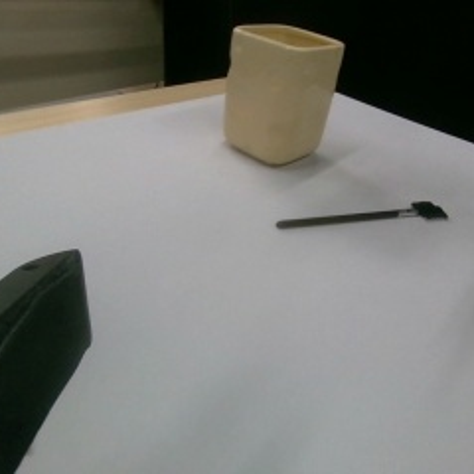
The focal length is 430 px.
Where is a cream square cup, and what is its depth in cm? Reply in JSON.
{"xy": [283, 93], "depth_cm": 36.4}
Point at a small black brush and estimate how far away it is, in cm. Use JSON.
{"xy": [362, 216], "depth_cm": 35.3}
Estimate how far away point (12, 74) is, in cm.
138.2
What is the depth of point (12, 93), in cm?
141.0
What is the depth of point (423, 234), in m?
0.35
